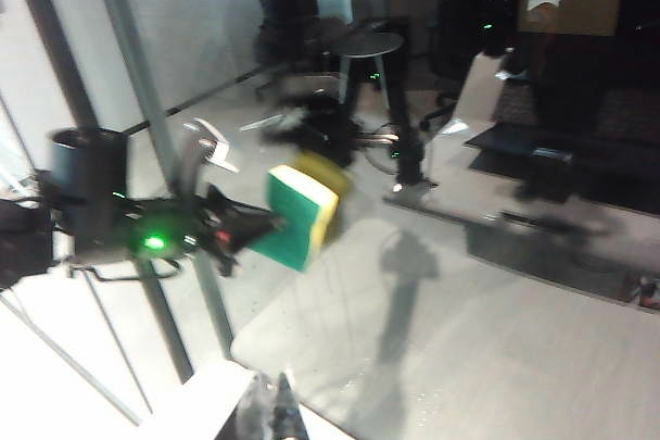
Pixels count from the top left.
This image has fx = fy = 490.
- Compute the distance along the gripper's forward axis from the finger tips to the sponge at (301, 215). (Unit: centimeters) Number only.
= 34.9
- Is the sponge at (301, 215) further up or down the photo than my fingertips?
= up
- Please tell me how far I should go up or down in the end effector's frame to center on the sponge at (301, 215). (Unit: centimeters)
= down 21.1
